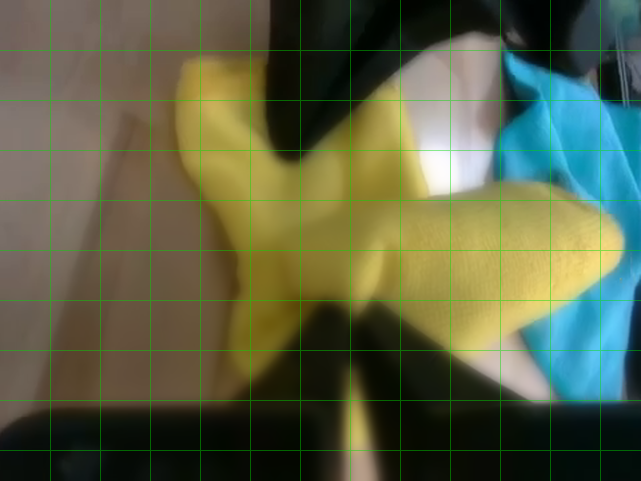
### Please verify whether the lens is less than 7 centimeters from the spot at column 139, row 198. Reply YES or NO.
NO

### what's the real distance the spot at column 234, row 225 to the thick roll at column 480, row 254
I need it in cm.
7.2

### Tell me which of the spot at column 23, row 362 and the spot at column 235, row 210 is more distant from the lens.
spot at column 235, row 210

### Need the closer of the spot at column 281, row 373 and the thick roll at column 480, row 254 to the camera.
spot at column 281, row 373

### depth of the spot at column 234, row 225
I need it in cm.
13.4

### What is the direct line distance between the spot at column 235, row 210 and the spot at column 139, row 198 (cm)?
2.8

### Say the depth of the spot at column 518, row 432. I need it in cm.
3.9

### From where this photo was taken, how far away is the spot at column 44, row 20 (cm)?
11.4

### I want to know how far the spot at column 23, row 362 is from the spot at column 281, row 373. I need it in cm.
7.1

